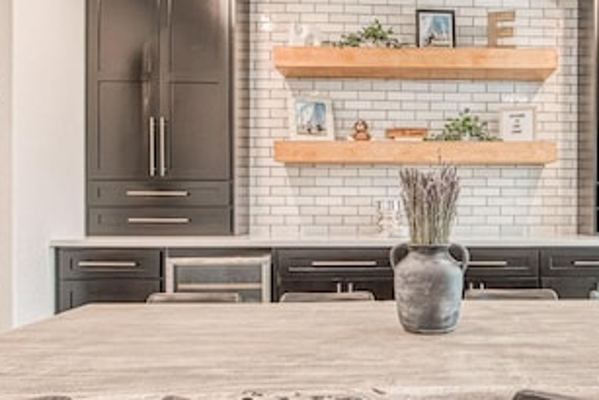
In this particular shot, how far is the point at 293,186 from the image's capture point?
3.86 metres

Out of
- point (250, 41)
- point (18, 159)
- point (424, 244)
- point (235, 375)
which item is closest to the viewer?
point (235, 375)

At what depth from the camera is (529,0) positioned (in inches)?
138

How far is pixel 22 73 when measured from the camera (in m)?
3.22

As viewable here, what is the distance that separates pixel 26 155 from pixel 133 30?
3.31 ft

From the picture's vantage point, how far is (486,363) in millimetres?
1123

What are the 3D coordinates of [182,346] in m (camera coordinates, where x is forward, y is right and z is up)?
(1.45, -0.27, -0.37)

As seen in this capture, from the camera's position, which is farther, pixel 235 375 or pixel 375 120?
pixel 375 120

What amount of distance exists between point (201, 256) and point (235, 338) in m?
1.85

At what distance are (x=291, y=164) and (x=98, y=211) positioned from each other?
121cm

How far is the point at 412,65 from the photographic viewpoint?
11.1 feet

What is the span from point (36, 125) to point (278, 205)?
143 centimetres

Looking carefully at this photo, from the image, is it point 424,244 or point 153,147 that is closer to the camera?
point 424,244

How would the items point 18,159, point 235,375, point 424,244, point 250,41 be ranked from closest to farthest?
point 235,375, point 424,244, point 18,159, point 250,41

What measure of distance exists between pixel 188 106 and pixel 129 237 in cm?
88

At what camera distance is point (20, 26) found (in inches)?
126

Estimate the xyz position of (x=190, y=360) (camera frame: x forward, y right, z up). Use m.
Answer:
(1.32, -0.23, -0.37)

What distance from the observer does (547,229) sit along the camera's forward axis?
3.50 m

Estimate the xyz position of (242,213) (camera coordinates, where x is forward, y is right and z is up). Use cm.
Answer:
(377, -34, -9)

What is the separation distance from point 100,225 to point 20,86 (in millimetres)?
928

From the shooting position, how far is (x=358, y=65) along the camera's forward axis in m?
3.44

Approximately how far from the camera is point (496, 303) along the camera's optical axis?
6.02 feet

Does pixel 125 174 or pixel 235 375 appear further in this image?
pixel 125 174
